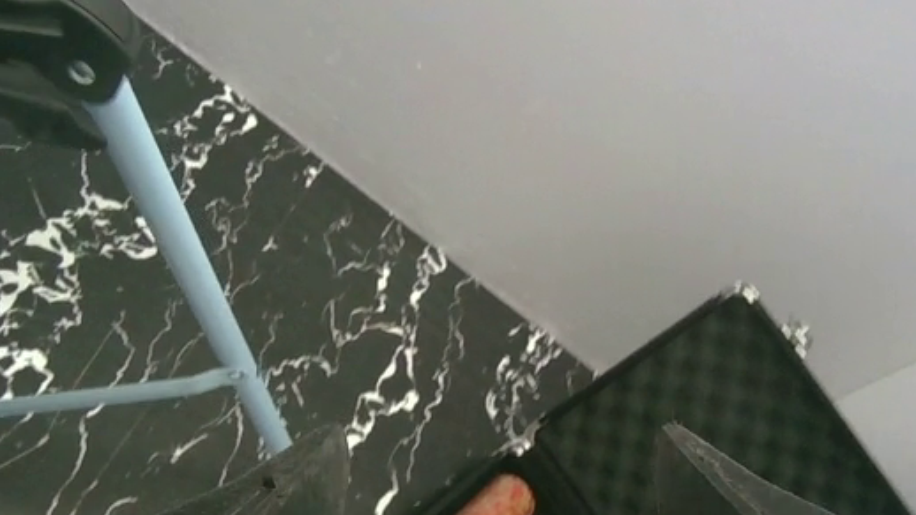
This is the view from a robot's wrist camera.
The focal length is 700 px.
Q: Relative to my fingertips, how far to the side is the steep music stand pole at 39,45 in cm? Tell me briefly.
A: It comes to 10.4 centimetres to the left.
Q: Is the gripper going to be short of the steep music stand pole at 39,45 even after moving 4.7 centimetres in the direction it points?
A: Yep.
